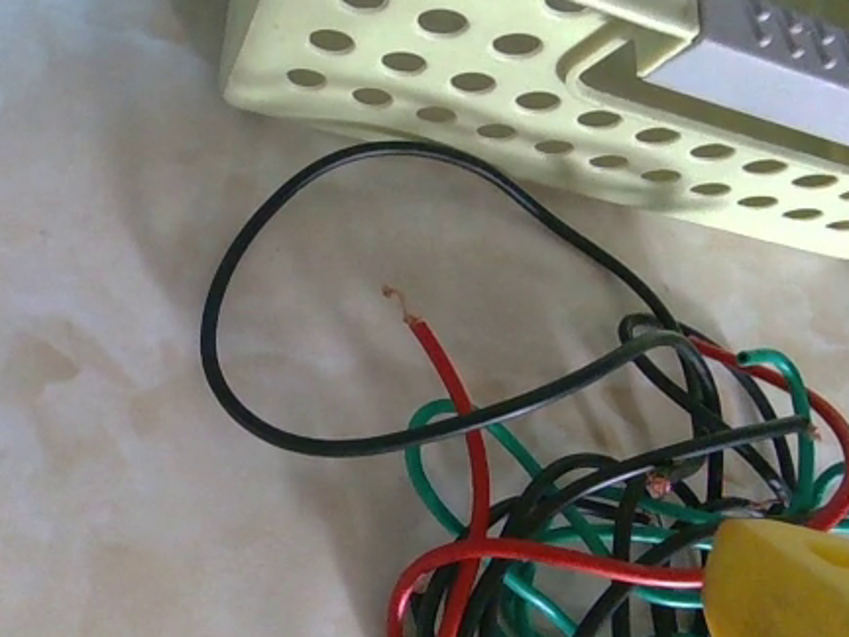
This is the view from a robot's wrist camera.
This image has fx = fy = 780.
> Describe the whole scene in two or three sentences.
A tangle of black, red and green wires lies on a pale, mottled surface, with one black wire making a wide loop. A pale yellow plastic object with rows of holes and a grey part sits along the top right. A yellow piece, possibly part of the gripper, shows at the lower right.
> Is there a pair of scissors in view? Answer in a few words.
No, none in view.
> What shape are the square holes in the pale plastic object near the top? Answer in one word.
Round
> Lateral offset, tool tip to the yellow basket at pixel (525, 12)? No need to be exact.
3 cm right
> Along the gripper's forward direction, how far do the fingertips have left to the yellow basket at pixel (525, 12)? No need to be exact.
6 cm
